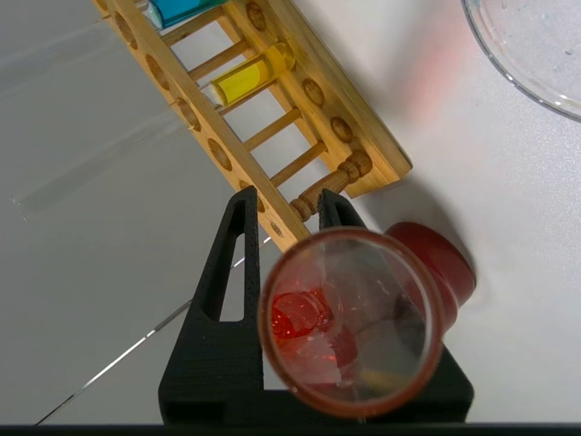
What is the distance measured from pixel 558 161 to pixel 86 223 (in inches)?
15.17

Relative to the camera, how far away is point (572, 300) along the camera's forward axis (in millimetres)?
216

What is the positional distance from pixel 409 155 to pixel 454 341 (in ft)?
0.634

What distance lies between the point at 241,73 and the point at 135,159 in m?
0.225

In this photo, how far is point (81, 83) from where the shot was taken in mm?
397

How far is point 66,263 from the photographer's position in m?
0.375

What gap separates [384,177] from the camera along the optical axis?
0.248 metres

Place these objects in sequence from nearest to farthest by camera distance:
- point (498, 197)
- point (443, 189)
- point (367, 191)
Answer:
point (498, 197) → point (443, 189) → point (367, 191)

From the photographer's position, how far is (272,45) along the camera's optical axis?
9.73 inches

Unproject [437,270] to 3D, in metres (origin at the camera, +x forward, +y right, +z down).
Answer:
(0.251, 0.091, 0.033)

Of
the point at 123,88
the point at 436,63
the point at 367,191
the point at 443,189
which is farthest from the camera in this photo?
the point at 123,88

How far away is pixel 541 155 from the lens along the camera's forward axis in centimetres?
17.6

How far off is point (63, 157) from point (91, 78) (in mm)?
92

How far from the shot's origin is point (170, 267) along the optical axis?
0.404 metres

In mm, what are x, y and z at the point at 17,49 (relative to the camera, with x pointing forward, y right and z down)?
(382, -286, -177)

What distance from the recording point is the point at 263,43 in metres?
0.255

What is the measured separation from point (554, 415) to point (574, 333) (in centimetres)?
11.1

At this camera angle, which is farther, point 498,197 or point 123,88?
point 123,88

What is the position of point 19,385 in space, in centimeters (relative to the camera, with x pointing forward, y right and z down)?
(35.1, -26.0, 16.1)

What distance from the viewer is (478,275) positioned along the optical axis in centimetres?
26.2

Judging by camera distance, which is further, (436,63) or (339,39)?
(339,39)

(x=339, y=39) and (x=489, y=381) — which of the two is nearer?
(x=339, y=39)

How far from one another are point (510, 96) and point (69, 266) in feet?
1.274
